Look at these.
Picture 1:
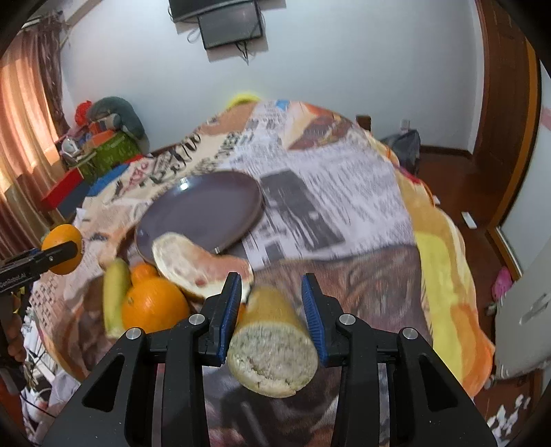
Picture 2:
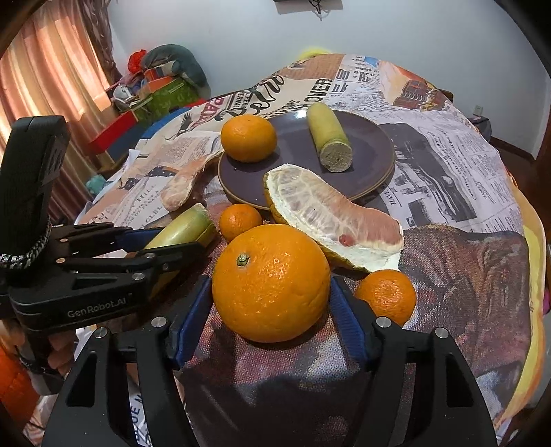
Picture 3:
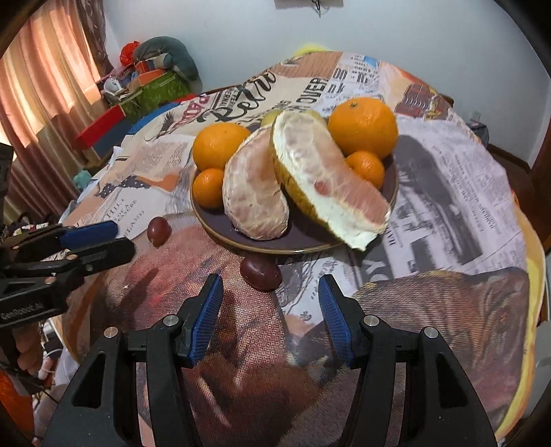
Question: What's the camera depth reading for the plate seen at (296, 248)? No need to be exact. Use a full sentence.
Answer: The plate seen at (296, 248) appears at a camera distance of 14 centimeters.

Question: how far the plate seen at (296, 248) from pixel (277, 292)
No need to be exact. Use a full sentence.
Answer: The distance from the plate seen at (296, 248) to pixel (277, 292) is 3 centimeters.

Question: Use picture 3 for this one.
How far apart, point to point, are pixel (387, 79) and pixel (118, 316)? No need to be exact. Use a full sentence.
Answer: Going straight from pixel (387, 79) to pixel (118, 316) covers 64 centimeters.

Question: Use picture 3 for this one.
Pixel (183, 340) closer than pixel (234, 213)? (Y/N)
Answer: Y

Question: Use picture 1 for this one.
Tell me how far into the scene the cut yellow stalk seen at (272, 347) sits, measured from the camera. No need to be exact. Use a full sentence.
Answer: From where the picture was taken, the cut yellow stalk seen at (272, 347) is about 7 centimeters away.

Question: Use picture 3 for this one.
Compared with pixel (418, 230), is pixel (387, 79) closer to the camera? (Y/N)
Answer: N

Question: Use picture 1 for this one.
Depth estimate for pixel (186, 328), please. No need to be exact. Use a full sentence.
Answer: The distance between the lens and pixel (186, 328) is 7 centimeters.

